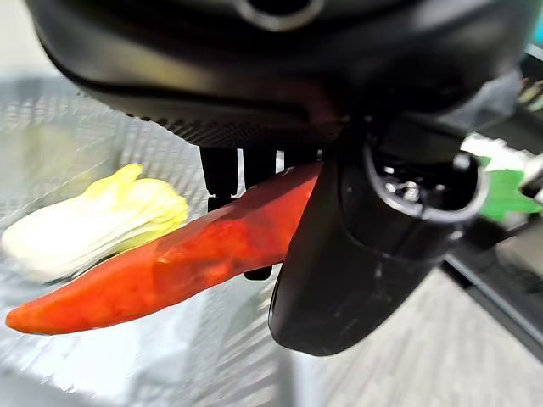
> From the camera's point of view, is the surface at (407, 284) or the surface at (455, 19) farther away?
surface at (407, 284)
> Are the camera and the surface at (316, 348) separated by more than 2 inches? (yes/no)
yes
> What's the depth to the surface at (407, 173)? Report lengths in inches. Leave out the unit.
2.5
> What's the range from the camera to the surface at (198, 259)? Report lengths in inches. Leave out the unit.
4.5
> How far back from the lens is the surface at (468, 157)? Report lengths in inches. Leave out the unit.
2.5
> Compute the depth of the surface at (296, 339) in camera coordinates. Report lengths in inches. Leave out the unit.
4.0
